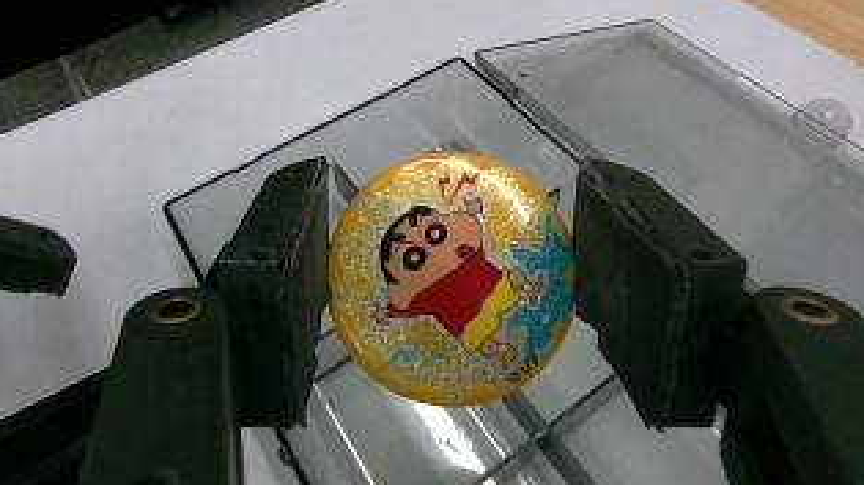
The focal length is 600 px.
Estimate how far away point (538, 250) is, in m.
0.088
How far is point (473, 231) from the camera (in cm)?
8.8
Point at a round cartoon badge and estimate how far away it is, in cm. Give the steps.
Location: (451, 269)
Opposite edges: (451, 152), (451, 404)
Size in the image = 404 - 152 = 252 px
True size ~ 3.7 cm
Distance from the camera = focal length * true size / size in the image = 600 * 3.7 / 252 = 8.8 cm
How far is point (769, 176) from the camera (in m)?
0.237
